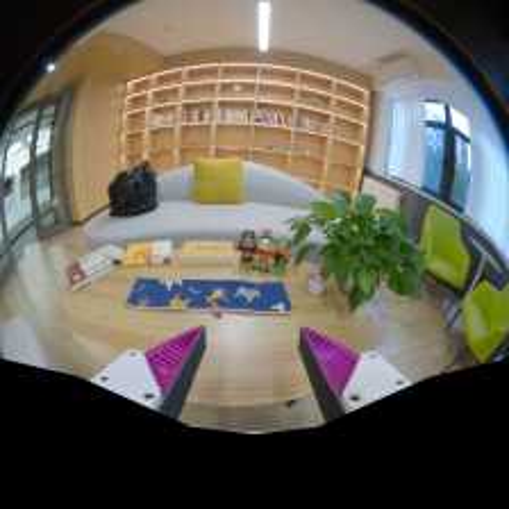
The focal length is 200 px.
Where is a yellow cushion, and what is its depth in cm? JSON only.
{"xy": [219, 182], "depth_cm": 144.6}
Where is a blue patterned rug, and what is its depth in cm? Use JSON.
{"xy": [207, 294], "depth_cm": 57.6}
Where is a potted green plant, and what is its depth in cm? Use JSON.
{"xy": [353, 239], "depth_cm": 47.6}
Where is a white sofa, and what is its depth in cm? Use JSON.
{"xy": [194, 219], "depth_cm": 119.5}
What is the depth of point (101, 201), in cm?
213.4
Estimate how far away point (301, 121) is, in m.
2.384
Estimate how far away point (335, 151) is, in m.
2.615
